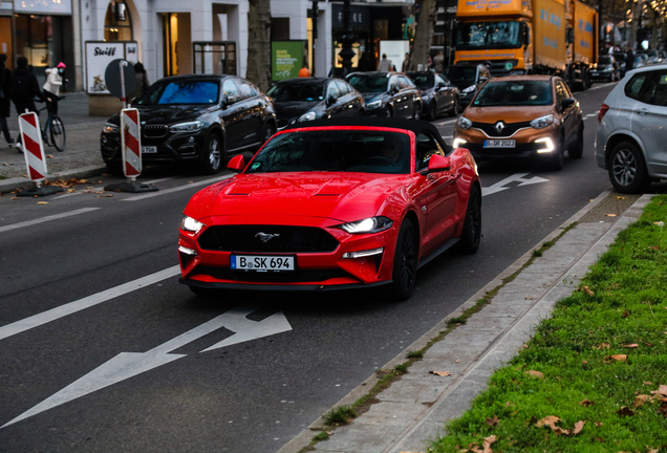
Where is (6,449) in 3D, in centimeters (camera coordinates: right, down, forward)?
(-155, 106, 460)

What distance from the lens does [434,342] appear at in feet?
20.2

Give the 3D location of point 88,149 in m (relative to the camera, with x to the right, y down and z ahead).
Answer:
(-4.92, -1.55, 19.52)

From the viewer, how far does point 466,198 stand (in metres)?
9.30

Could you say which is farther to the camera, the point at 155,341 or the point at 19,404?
the point at 155,341

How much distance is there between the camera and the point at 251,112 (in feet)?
61.0

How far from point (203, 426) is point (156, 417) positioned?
0.30 meters

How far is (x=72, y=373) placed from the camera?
228 inches

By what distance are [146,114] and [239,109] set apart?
6.52 feet

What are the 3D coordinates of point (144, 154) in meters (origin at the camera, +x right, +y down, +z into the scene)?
(-3.23, -1.23, 16.58)

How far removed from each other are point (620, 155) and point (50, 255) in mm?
7795

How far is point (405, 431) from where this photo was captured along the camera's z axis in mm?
4488

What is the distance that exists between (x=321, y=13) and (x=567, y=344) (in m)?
50.1

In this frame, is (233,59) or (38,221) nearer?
(38,221)

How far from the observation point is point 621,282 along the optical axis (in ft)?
24.3

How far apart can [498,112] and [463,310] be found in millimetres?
10458

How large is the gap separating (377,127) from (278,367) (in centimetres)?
326

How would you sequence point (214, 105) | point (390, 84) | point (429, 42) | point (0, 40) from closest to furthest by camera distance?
point (214, 105)
point (390, 84)
point (0, 40)
point (429, 42)

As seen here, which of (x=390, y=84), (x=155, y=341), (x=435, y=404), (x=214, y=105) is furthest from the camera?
(x=390, y=84)

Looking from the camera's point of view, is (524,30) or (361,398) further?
(524,30)

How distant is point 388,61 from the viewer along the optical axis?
38.7m

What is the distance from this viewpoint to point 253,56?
2642cm

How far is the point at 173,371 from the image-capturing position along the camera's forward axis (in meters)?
5.81
